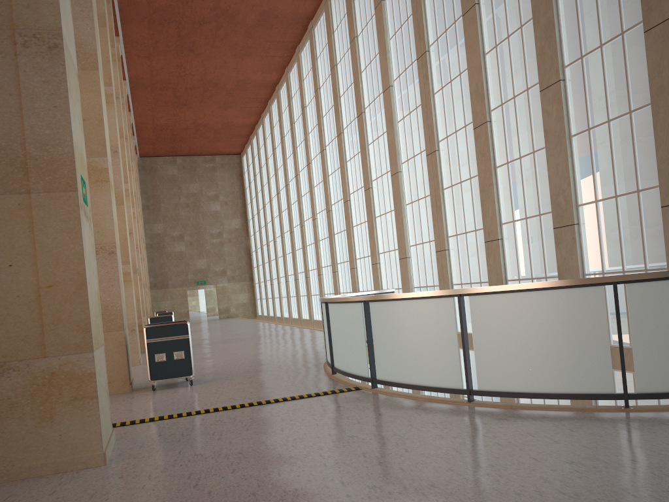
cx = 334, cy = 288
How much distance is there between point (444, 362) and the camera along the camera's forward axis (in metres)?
9.20

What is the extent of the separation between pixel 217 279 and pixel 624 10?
52471 millimetres

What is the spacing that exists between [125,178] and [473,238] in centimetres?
1631

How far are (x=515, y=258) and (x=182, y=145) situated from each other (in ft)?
152

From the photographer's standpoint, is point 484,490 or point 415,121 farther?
point 415,121

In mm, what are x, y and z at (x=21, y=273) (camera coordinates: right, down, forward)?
(-3901, -192, 7214)

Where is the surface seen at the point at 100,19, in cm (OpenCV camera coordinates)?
(-807, -929, 1998)

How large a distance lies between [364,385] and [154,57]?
3167cm

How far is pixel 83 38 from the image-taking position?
13.6 m

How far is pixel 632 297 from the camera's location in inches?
297

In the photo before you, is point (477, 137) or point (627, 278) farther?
point (477, 137)

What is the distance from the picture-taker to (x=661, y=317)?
7433 millimetres

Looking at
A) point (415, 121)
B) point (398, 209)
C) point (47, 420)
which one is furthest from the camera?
point (398, 209)

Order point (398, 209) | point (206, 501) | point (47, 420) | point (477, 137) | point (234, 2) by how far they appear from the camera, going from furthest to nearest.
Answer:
1. point (234, 2)
2. point (398, 209)
3. point (477, 137)
4. point (47, 420)
5. point (206, 501)

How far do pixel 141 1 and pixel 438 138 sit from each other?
60.6 feet

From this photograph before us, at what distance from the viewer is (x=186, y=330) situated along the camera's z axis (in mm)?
13704

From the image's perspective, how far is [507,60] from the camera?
16.1 m

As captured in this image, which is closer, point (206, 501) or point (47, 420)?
point (206, 501)

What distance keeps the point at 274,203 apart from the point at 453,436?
42.8 m

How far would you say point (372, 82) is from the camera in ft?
84.1

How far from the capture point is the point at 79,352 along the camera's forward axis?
735 cm

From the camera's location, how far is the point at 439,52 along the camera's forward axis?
1967cm

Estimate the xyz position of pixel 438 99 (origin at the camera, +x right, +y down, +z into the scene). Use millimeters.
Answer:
(3613, -6581, 20046)
